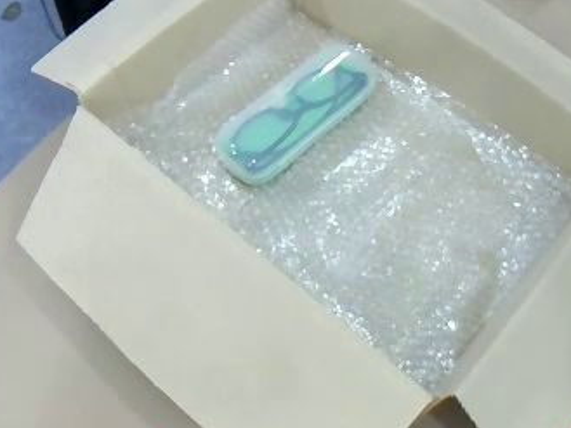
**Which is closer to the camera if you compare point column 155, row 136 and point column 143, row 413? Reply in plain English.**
When point column 155, row 136 and point column 143, row 413 are compared by distance to the camera, the closer is point column 143, row 413.

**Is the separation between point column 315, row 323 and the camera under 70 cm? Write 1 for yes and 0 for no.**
1

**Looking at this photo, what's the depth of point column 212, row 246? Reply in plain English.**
The range from the camera to point column 212, row 246 is 42.6 cm.

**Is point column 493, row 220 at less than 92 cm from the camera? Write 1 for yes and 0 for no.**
1

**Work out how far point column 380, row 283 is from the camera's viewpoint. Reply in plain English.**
The camera sees point column 380, row 283 at a depth of 49.5 cm.

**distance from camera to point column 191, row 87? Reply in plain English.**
The depth of point column 191, row 87 is 58.0 cm.

